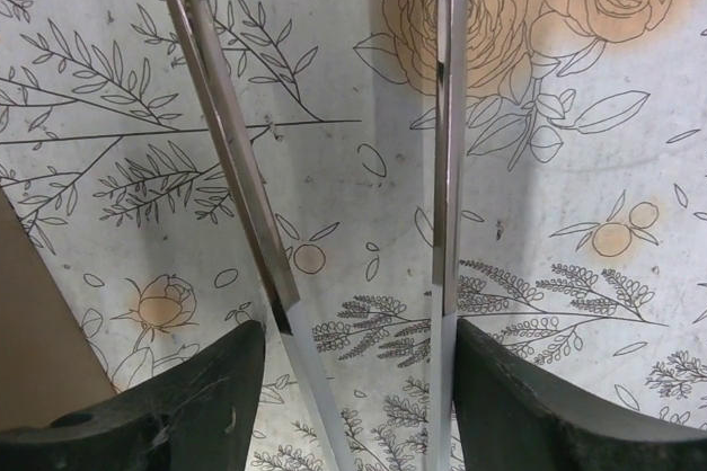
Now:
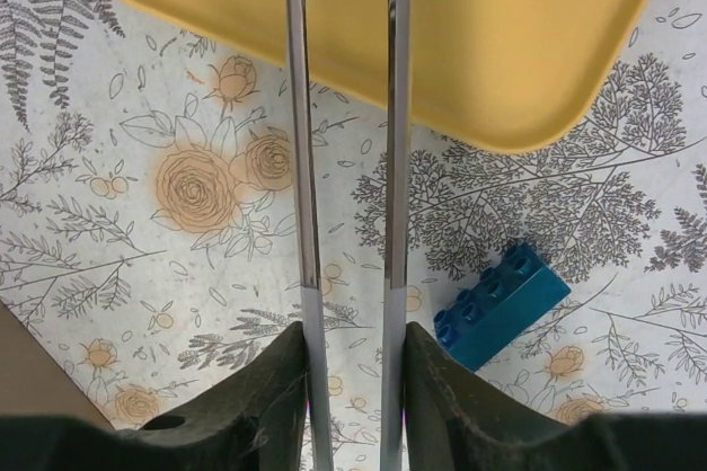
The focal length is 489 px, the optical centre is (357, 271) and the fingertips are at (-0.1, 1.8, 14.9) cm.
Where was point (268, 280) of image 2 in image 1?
[529, 212]
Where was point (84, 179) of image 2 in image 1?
out of view
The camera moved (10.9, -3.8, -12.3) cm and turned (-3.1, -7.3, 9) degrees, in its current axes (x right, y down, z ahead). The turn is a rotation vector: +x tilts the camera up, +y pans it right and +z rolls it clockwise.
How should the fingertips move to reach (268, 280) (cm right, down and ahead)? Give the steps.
Same point in image 1: (529, 212)
Lens distortion: small
Without the rotation = (529, 212) rotated by (3.1, 7.3, -9) degrees = (590, 148)
Shift in x = 590 - 268 = 322 px
Pixels from centre = 590 - 357 = 233 px
Depth = (focal length * move right - pixels from centre * move ahead) / shift = (489 * 10.9 - 233 * (-12.3)) / 322 = (5330.1 - (-2865.9)) / 322 = 8196 / 322 = 25.5 cm
Right of the camera = (x - centre x) * depth / focal length = (268 - 357) * 25.5 / 489 = -4.6 cm
Down from the camera = (y - centre y) * depth / focal length = (280 - 271) * 25.5 / 489 = 0.5 cm
Offset = (right, down, depth) - fingertips = (-4.6, 0.5, 25.5) - (-0.1, 1.8, 14.9) = (-4.5, -1.3, 10.6) cm
Between the fingers? no
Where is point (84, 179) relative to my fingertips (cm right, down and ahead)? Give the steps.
Same point in image 1: out of view, so can't triangulate
Depth: about 23.7 cm
Right of the camera: about -13.4 cm
Down from the camera: about -4.5 cm
Offset = (right, down, depth) - fingertips = (-13.4, -4.5, 23.7) - (-0.1, 1.8, 14.9) = (-13.3, -6.3, 8.8) cm
Between the fingers? no
